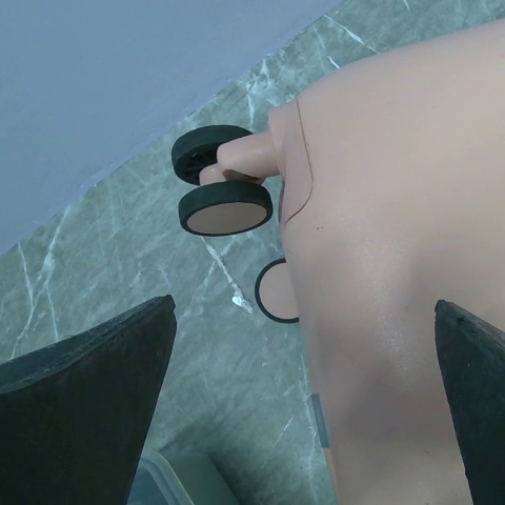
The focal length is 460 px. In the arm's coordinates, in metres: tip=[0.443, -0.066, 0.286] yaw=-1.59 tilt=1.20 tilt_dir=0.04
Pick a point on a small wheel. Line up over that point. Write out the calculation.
Small wheel: at (193, 153)
Spot straight below the gripper: (327, 333)
Error right in the picture: about -0.078 m
Error up in the picture: about 0.105 m
Picture right, in the arm's axes = (cos(yaw), sin(yaw)) = (cos(-1.59), sin(-1.59)) = (-0.019, -1.000)
Picture up, in the arm's axes = (-sin(yaw), cos(yaw)) = (1.000, -0.019)
Move = error right * picture right + error up * picture up = -0.078 * (-0.019, -1.000) + 0.105 * (1.000, -0.019) = (0.106, 0.076) m
Target = tip + move = (0.443, -0.066) + (0.106, 0.076) = (0.549, 0.010) m
Distance to move = sqrt(0.106^2 + 0.076^2) = 0.130 m
Lined up before moving (within 0.02 m)? 0.130 >= 0.02, so no
